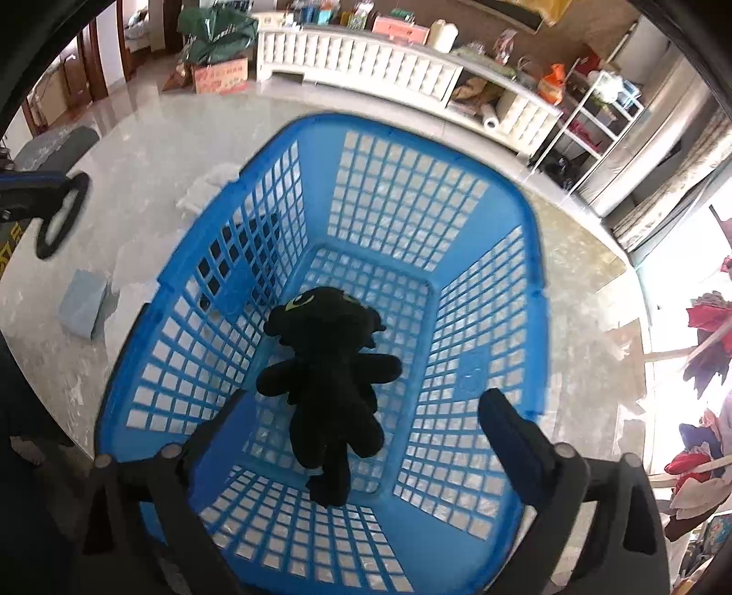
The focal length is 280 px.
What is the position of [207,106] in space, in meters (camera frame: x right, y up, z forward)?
(-0.269, 0.347, 0.318)

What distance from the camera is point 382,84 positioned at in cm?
107.5

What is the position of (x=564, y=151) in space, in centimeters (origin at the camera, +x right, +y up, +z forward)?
(123.5, 101.2, 120.5)

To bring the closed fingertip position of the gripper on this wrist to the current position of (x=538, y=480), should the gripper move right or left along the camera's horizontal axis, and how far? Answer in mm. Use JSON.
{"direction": "right", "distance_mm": 44}

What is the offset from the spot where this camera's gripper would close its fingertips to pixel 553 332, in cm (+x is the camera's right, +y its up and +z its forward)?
(21.0, 1.5, 13.7)

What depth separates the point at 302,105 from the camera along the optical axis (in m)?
0.353

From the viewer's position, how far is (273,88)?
106.4 cm

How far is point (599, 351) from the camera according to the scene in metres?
0.273

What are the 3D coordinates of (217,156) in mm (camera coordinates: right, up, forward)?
(-184, 192, 267)

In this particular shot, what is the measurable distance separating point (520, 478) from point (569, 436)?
24.9cm

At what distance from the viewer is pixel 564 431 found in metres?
0.223

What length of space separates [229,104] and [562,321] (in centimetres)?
58.8

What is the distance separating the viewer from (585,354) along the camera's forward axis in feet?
0.871

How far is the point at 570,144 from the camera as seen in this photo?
1.145 metres

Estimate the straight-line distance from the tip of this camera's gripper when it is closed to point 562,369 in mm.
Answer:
246

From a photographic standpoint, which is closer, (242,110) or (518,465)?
(518,465)

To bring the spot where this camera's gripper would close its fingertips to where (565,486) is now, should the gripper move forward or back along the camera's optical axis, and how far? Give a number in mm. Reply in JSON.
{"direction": "back", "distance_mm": 84}

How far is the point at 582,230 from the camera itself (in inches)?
14.86

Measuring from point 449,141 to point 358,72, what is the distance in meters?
0.599

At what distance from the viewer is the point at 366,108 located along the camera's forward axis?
3.606ft

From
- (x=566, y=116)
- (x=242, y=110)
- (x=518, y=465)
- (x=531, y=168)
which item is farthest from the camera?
(x=531, y=168)

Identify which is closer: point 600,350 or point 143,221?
point 143,221

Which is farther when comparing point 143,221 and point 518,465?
point 143,221

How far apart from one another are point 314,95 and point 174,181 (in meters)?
1.263

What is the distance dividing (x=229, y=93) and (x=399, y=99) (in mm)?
1140

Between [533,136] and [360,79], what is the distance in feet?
3.194

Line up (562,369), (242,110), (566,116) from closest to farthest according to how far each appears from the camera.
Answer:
1. (562,369)
2. (242,110)
3. (566,116)
